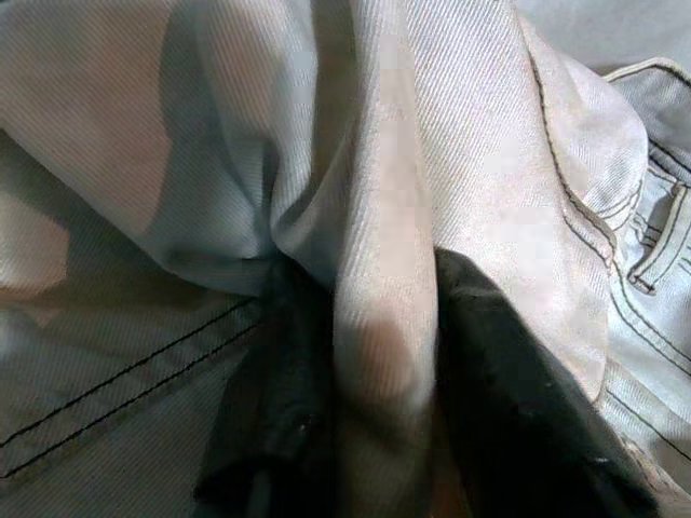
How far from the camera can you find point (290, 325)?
0.211ft

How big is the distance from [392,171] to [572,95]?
8.6 cm

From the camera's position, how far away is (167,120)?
0.247ft

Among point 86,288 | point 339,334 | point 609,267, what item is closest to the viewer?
point 339,334

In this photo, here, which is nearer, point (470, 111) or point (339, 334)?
point (339, 334)

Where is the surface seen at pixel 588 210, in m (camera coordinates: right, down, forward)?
(0.068, -0.012, 0.122)

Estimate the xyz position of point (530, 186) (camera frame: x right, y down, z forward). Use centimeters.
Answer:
(4.6, -1.7, 10.8)

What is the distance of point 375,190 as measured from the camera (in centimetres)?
6.3

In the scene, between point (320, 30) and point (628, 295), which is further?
point (628, 295)

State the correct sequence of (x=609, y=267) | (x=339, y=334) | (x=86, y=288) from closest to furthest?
(x=339, y=334), (x=86, y=288), (x=609, y=267)

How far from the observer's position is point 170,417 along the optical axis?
3.16 inches

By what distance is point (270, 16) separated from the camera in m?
0.065

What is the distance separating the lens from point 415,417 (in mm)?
62

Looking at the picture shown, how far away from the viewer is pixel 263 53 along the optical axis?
0.066 meters

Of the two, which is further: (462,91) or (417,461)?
(462,91)

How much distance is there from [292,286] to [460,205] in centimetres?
4.3

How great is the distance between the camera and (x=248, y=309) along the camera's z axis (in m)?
0.095

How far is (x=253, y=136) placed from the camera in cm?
7.0

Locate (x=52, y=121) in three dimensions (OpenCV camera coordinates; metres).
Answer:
(-0.047, -0.021, 0.070)

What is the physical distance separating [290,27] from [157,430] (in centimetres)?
7.2

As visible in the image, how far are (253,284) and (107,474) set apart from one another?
41 mm
